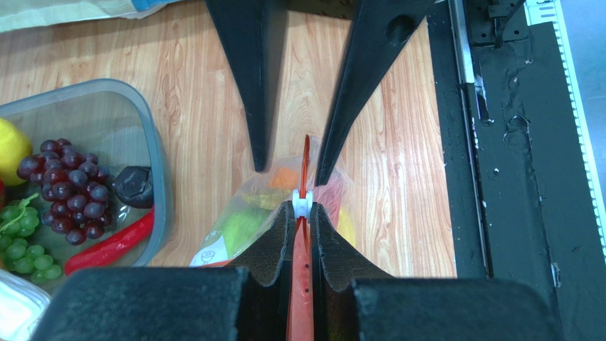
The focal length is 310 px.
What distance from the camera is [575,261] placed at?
34.1 centimetres

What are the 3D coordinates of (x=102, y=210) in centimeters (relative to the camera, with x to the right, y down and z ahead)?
(-24.2, 4.8, 37.4)

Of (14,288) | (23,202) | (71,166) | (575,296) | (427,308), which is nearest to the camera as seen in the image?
(427,308)

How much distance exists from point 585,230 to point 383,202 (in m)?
0.225

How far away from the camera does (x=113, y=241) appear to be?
0.393 meters

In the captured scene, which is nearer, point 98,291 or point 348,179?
point 98,291

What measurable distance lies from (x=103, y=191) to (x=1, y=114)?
171 mm

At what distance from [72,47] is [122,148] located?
0.203 m

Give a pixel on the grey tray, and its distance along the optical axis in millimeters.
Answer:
[158,192], 344 millimeters

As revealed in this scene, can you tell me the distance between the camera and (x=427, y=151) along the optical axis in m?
0.392

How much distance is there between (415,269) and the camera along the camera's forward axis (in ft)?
1.199

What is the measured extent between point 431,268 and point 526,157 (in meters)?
0.177

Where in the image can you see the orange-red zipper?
[305,160]

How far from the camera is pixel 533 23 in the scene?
0.404 metres

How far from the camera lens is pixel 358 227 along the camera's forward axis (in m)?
0.384

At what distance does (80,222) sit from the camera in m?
0.376

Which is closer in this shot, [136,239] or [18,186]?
[136,239]

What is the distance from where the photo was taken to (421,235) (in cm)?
37.3

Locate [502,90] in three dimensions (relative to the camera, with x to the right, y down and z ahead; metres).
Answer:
(0.255, -0.102, 0.393)
